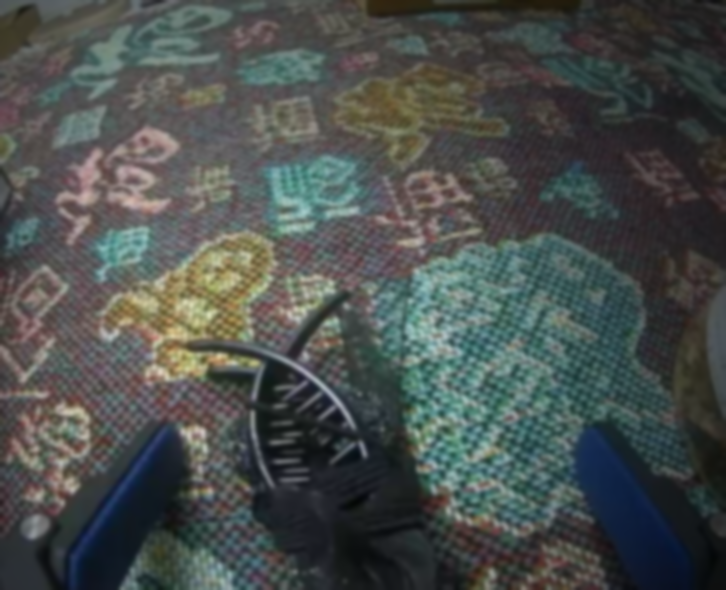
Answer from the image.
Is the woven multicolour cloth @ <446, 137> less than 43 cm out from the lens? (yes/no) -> Yes.
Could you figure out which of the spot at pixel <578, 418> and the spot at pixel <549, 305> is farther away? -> The spot at pixel <549, 305>.
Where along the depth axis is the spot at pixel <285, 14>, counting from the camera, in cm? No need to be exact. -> 27 cm.
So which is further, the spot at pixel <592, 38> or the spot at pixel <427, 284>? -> The spot at pixel <592, 38>.
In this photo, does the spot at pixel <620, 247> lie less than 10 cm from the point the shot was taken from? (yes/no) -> No.
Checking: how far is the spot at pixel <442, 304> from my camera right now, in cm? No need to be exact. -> 13 cm.
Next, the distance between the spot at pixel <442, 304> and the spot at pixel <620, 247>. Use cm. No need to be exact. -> 7 cm.
